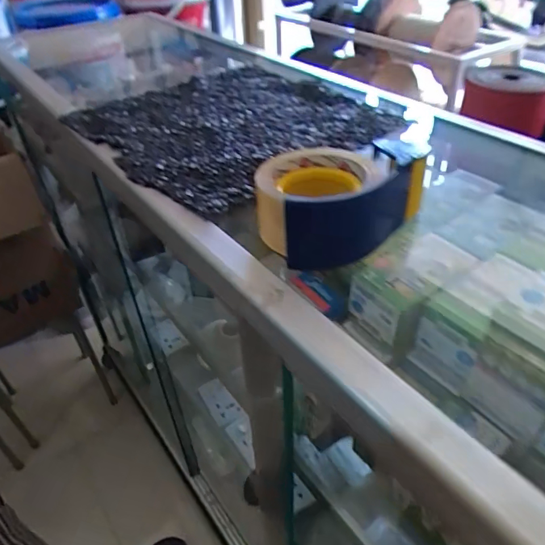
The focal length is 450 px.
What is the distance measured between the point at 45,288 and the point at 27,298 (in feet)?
0.19

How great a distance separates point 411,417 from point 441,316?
18.2 cm

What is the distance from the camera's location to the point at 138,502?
5.365 ft

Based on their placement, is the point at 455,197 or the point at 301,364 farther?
the point at 455,197

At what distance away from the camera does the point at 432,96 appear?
2.05m

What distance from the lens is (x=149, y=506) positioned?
1631mm

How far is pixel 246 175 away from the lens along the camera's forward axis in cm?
46.5

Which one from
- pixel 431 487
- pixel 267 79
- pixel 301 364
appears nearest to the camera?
pixel 431 487

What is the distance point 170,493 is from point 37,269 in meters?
1.02

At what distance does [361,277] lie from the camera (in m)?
0.43

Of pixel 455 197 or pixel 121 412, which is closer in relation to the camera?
pixel 455 197

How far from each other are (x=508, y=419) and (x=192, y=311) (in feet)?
2.10

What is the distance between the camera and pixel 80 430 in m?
1.72

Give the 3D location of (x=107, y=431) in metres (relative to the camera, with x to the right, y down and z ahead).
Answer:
(-0.638, 0.614, 1.735)

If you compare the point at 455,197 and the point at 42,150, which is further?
the point at 42,150

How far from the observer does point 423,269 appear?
0.44m

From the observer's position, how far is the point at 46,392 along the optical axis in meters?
1.74

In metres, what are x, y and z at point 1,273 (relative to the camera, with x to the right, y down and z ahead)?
(-0.633, 0.002, 1.052)

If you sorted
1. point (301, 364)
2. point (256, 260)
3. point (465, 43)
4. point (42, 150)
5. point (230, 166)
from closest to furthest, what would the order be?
1. point (301, 364)
2. point (256, 260)
3. point (230, 166)
4. point (42, 150)
5. point (465, 43)

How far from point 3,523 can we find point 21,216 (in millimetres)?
762

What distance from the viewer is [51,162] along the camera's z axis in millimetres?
1043

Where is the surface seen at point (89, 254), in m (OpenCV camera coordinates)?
(-0.511, -0.050, 1.260)

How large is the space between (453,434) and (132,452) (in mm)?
1711
